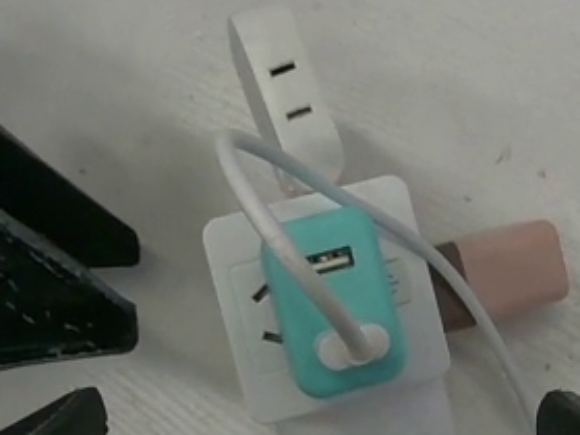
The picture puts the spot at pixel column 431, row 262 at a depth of 22 centimeters.
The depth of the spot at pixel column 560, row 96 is 29 centimeters.
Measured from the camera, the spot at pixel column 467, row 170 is 30 centimeters away.
